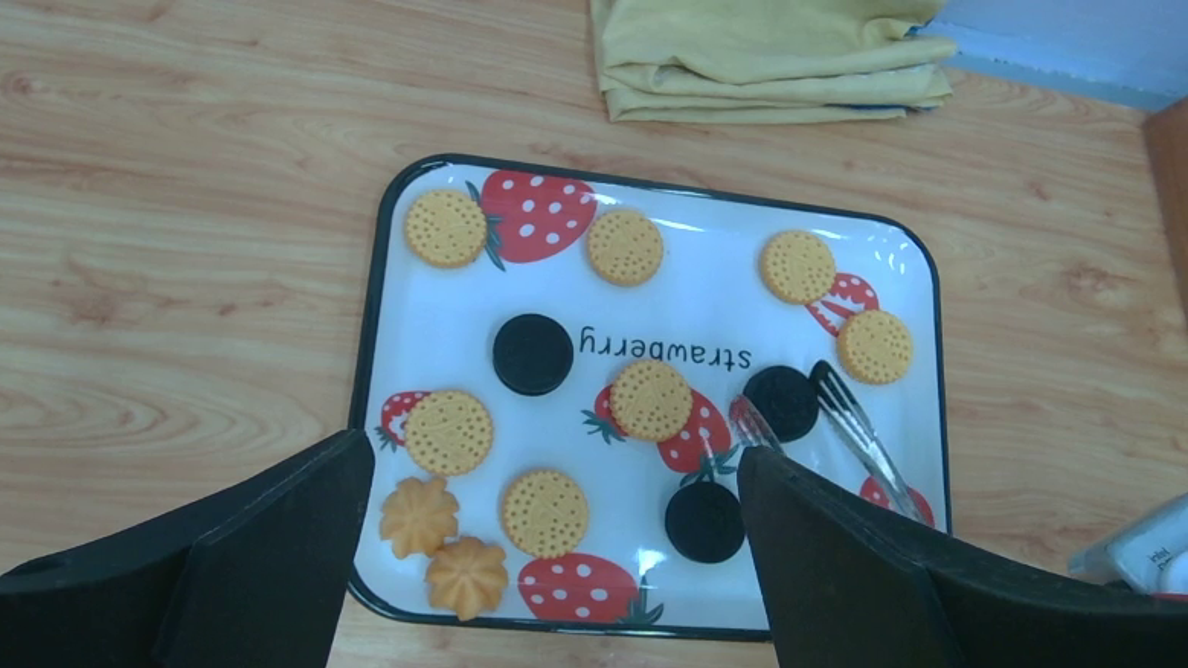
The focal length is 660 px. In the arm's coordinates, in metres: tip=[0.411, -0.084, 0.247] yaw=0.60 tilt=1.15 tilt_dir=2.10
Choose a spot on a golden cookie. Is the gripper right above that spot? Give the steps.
Golden cookie: pixel (543, 507)
Going straight down, the gripper lands at: (494, 514)
Error right in the image ≈ 0.027 m
Error up in the image ≈ 0.004 m
Image right, in the arm's axes = (cos(yaw), sin(yaw)) = (cos(0.60), sin(0.60)) = (0.825, 0.565)
Image up, in the arm's axes = (-sin(yaw), cos(yaw)) = (-0.565, 0.825)
Move = error right × image right + error up × image up = 0.027 × (0.825, 0.565) + 0.004 × (-0.565, 0.825) = (0.020, 0.019) m
Target = tip + move = (0.411, -0.084) + (0.020, 0.019) = (0.431, -0.065) m
Length of the move = √(0.020² + 0.019²) = 0.028 m
Lined up (within 0.02 m)? 0.028 ≥ 0.02, so no
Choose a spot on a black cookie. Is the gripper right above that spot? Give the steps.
Black cookie: pixel (534, 343)
Going straight down, the gripper lands at: (494, 514)
Error right in the image ≈ 0.019 m
Error up in the image ≈ 0.097 m
Image right, in the arm's axes = (cos(yaw), sin(yaw)) = (cos(0.60), sin(0.60)) = (0.825, 0.565)
Image up, in the arm's axes = (-sin(yaw), cos(yaw)) = (-0.565, 0.825)
Move = error right × image right + error up × image up = 0.019 × (0.825, 0.565) + 0.097 × (-0.565, 0.825) = (-0.039, 0.091) m
Target = tip + move = (0.411, -0.084) + (-0.039, 0.091) = (0.372, 0.007) m
Length of the move = √((-0.039)² + 0.091²) = 0.099 m
Lined up (within 0.02 m)? 0.099 ≥ 0.02, so no
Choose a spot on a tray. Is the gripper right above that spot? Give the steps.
Tray: pixel (700, 319)
Going straight down, the gripper lands at: (494, 514)
Error right in the image ≈ 0.123 m
Error up in the image ≈ 0.121 m
Image right, in the arm's axes = (cos(yaw), sin(yaw)) = (cos(0.60), sin(0.60)) = (0.825, 0.565)
Image up, in the arm's axes = (-sin(yaw), cos(yaw)) = (-0.565, 0.825)
Move = error right × image right + error up × image up = 0.123 × (0.825, 0.565) + 0.121 × (-0.565, 0.825) = (0.033, 0.169) m
Target = tip + move = (0.411, -0.084) + (0.033, 0.169) = (0.444, 0.085) m
Length of the move = √(0.033² + 0.169²) = 0.172 m
Lined up (within 0.02 m)? 0.172 ≥ 0.02, so no
